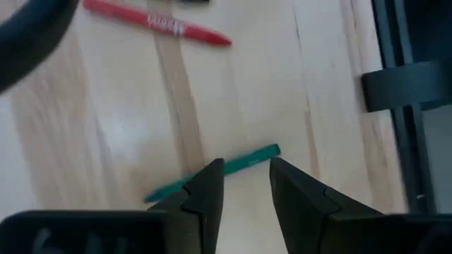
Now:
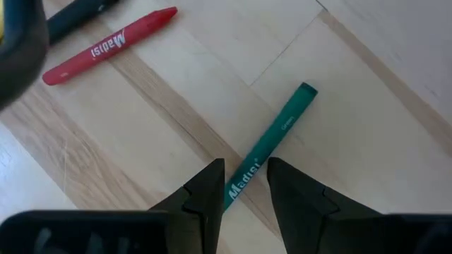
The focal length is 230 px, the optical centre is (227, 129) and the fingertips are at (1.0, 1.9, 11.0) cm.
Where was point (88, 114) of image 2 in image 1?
[101, 54]
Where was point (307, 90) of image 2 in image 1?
[276, 149]
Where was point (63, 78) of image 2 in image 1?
[101, 11]
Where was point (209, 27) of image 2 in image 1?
[244, 69]
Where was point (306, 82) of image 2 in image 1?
[277, 144]
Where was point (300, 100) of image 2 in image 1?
[268, 153]
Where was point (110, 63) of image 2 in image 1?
[154, 35]
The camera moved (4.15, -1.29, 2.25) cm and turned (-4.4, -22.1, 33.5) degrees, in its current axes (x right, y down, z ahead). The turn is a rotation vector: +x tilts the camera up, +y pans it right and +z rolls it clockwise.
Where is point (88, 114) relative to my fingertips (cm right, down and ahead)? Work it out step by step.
In image 1: (101, 54)
Lens distortion: small
Without the rotation = (101, 54) rotated by (4.4, 22.1, -33.5) degrees = (174, 96)
Parallax in x = 174 - 88 = 86 px
Pixels from centre = 174 - 227 = -53 px
Depth = (focal length · move right - pixels from centre · move ahead) / parallax = (230 · 4.15 - (-53) · 2.25) / 86 = (954.5 - (-119.25)) / 86 = 1073.75 / 86 = 12.5 cm
Right of the camera = (x - centre x) · depth / focal length = (88 - 227) · 12.5 / 230 = -7.6 cm
Down from the camera = (y - centre y) · depth / focal length = (114 - 129) · 12.5 / 230 = -0.8 cm
Offset = (right, down, depth) - fingertips = (-7.6, -0.8, 12.5) - (1.0, 1.9, 11.0) = (-8.6, -2.7, 1.5) cm
Is that point where the fingertips would close? no
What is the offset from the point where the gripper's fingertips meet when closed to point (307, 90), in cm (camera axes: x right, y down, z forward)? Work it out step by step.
In image 1: (276, 149)
Lens distortion: small
Without the rotation = (276, 149) rotated by (4.4, 22.1, -33.5) degrees = (376, 70)
Parallax in x = 376 - 307 = 69 px
Pixels from centre = 376 - 227 = 149 px
Depth = (focal length · move right - pixels from centre · move ahead) / parallax = (230 · 4.15 - 149 · 2.25) / 69 = (954.5 - 335.25) / 69 = 619.25 / 69 = 9.0 cm
Right of the camera = (x - centre x) · depth / focal length = (307 - 227) · 9.0 / 230 = 3.1 cm
Down from the camera = (y - centre y) · depth / focal length = (90 - 129) · 9.0 / 230 = -1.5 cm
Offset = (right, down, depth) - fingertips = (3.1, -1.5, 9.0) - (1.0, 1.9, 11.0) = (2.1, -3.4, -2.0) cm
Is that point where the fingertips would close? no
